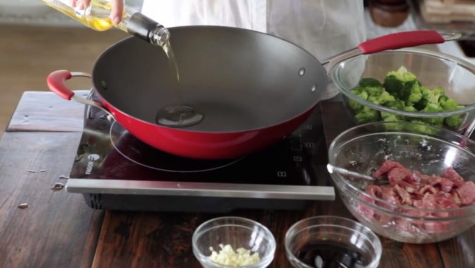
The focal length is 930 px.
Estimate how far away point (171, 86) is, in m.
1.511
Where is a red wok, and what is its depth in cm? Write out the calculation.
Pixel: (218, 87)
Edges: (53, 90), (446, 38)
Apparent size = √((446 - 53)² + (90 - 38)²) = 396 px
Real size ≈ 63.0 cm
Distance = focal length × real size / apparent size = 930 × 63.0 / 396 = 148.0 cm
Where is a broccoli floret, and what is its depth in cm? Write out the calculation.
Pixel: (402, 85)
Edges: (386, 74), (419, 97)
Apparent size = √((419 - 386)² + (97 - 74)²) = 40 px
Real size ≈ 6.6 cm
Distance = focal length × real size / apparent size = 930 × 6.6 / 40 = 153.4 cm
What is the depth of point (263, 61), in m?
1.508
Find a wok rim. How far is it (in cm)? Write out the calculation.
Pixel: (202, 131)
Edges: (92, 83), (323, 93)
Apparent size = √((323 - 92)² + (93 - 83)²) = 231 px
Real size ≈ 32.4 cm
Distance = focal length × real size / apparent size = 930 × 32.4 / 231 = 130.4 cm
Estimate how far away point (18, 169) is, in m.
1.403
